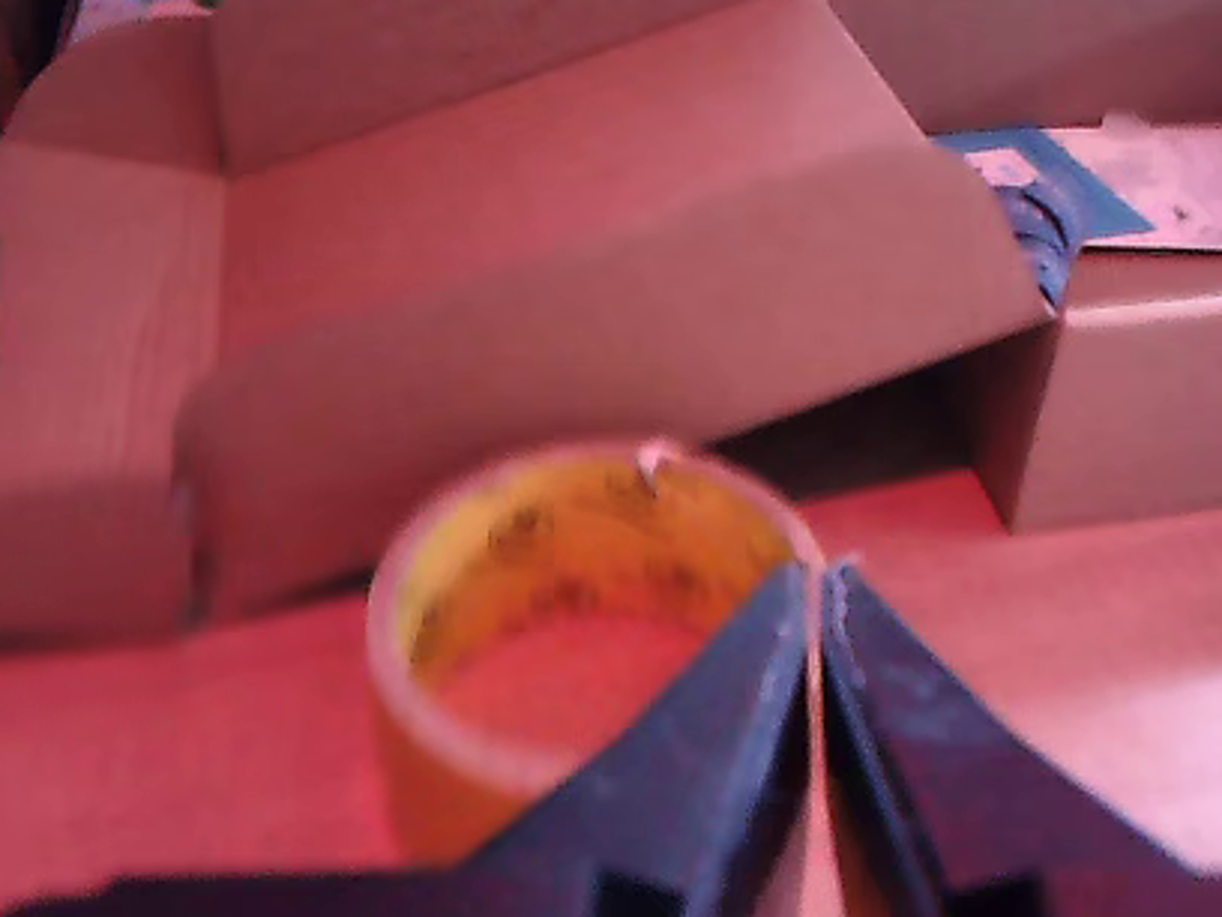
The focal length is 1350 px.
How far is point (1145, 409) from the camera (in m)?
0.32
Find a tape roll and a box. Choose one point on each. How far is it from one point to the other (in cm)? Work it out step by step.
Tape roll: at (561, 534), depth ~ 28.9 cm
Box: at (1196, 385), depth ~ 32.4 cm
Difference across the image ~ 14.9 cm
Depth difference = 32.4 - 28.9 = 3.5 cm
Straight-line distance = sqrt(difference across the image**2 + depth difference**2) = sqrt(14.9**2 + 3.5**2) = 15.3 cm
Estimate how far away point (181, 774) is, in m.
0.27
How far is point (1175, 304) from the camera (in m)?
0.31
